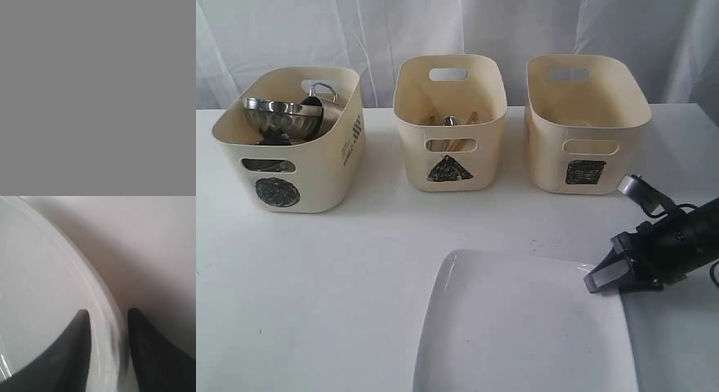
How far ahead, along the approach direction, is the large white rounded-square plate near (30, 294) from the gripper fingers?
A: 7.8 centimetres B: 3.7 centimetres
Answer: A: 7.8 centimetres
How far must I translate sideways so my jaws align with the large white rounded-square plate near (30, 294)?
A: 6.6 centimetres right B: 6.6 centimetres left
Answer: B: 6.6 centimetres left
